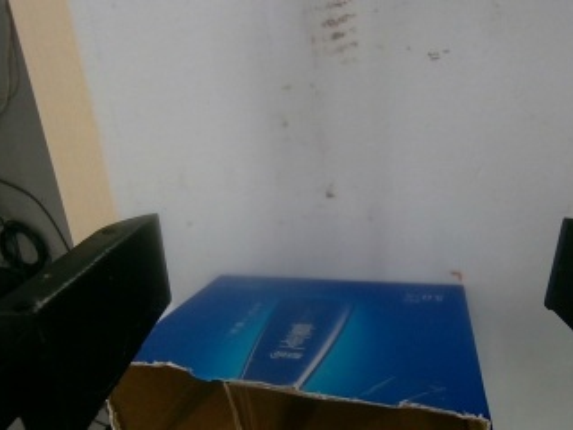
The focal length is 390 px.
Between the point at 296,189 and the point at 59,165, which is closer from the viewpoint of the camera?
the point at 296,189

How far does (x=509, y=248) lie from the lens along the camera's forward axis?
0.319 metres

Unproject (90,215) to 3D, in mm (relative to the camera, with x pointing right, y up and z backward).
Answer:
(-233, -1, -484)

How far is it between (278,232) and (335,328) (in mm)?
127

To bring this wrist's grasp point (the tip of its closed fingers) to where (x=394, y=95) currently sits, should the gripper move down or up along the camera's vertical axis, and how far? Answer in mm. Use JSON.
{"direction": "up", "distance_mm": 107}

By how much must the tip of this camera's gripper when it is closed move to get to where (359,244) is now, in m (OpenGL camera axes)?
(0.050, -0.020, -0.251)

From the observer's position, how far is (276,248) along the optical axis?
392 millimetres

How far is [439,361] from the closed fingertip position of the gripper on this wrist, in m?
0.173

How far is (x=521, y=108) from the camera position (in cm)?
29.0

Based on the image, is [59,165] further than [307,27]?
Yes

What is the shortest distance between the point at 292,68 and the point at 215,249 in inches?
7.80

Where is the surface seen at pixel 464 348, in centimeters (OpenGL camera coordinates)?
(11.9, -8.9, -25.0)

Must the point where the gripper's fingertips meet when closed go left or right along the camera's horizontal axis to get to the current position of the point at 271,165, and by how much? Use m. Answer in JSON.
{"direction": "left", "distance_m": 0.032}

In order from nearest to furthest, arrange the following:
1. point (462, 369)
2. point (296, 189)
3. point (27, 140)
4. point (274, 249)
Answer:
point (462, 369)
point (296, 189)
point (274, 249)
point (27, 140)

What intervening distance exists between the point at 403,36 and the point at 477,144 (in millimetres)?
105

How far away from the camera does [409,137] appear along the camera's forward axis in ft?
1.060

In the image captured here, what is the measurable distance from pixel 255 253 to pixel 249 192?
6.4 cm

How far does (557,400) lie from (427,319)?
0.586 ft

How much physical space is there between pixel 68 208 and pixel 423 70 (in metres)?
0.433

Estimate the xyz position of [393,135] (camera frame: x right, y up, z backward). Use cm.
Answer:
(9.2, 6.8, -32.7)

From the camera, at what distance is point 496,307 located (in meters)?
0.336

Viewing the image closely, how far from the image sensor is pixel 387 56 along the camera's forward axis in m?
0.312

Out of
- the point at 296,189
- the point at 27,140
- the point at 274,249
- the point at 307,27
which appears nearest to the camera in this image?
the point at 307,27

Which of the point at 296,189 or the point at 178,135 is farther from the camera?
the point at 178,135

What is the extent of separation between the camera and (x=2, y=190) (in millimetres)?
1444

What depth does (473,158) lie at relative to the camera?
31.1 centimetres

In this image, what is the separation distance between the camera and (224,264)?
0.418m
